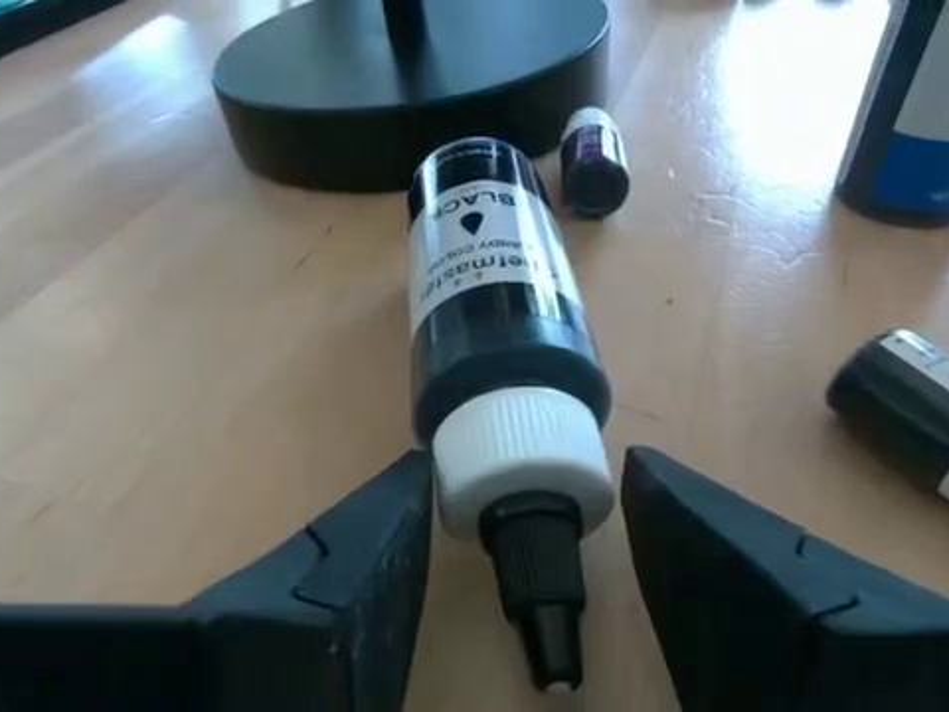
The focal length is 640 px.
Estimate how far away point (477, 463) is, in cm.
8.8
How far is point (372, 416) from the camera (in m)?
0.139
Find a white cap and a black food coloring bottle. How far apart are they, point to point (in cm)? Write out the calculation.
White cap: pixel (465, 475), depth ≈ 8.8 cm
Black food coloring bottle: pixel (495, 279), depth ≈ 11.0 cm
Offset in the image plane ≈ 3.0 cm
Depth offset = 11.0 − 8.8 = 2.2 cm
Straight-line distance = √(offset in the image plane² + depth offset²) = √(3.0² + 2.2²) = 3.7 cm
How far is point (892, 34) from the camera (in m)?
0.147
